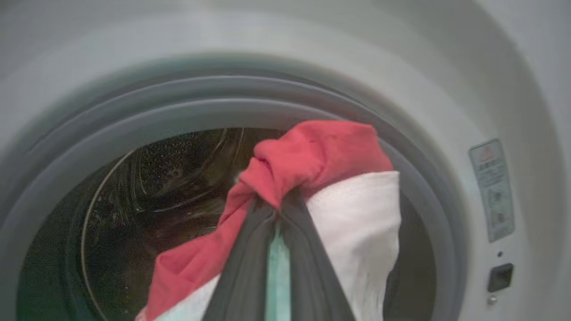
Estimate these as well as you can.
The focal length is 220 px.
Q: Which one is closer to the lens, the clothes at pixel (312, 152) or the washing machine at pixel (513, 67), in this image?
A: the clothes
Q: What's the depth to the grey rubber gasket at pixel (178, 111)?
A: 11.3 centimeters
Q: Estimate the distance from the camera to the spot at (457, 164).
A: 14.6 centimeters
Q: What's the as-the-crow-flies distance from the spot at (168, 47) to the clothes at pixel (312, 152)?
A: 8.6 centimeters
